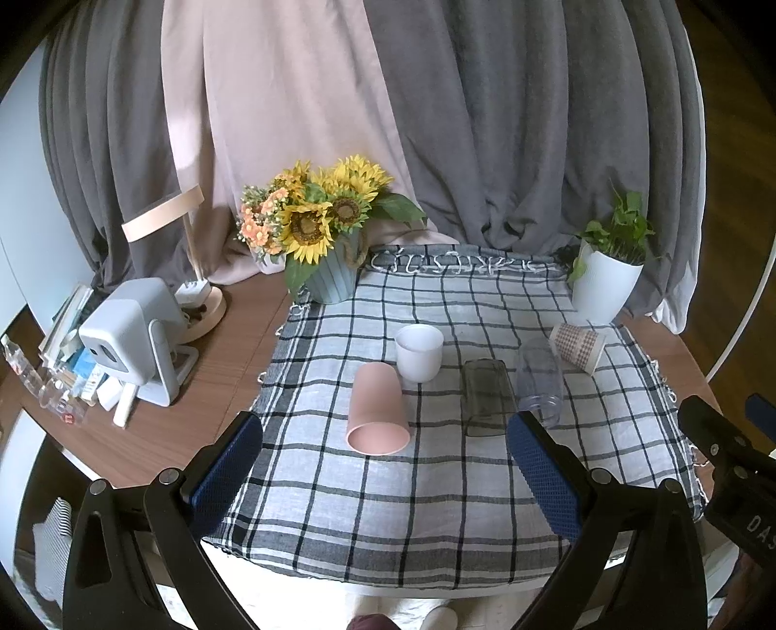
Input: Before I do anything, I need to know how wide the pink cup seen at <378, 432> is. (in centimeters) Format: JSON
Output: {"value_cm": 6.4}
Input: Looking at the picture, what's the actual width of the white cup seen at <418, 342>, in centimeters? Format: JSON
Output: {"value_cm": 6.1}
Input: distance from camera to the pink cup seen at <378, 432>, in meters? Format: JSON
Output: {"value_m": 0.350}
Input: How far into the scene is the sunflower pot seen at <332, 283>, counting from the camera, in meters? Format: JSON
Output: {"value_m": 0.554}
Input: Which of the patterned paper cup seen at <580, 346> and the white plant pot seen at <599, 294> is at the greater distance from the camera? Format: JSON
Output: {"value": "white plant pot"}
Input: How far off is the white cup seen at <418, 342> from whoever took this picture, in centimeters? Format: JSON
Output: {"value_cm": 42.7}
